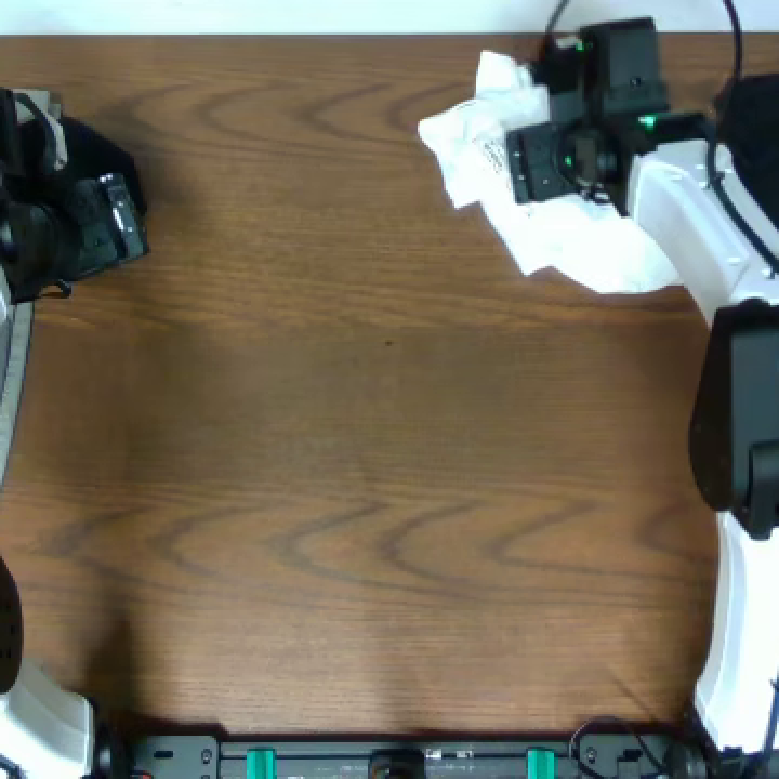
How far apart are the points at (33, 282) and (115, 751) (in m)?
0.360
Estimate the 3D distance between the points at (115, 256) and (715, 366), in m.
0.441
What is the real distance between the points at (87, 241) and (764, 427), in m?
0.498
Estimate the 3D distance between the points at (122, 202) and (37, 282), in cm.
9.1
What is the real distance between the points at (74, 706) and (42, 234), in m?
0.329
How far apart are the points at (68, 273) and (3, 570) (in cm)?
32.1
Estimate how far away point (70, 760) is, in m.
0.654
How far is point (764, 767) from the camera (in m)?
0.674
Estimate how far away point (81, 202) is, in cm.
75.7
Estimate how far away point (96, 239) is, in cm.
75.9
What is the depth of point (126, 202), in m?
0.772
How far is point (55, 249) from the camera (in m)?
0.722
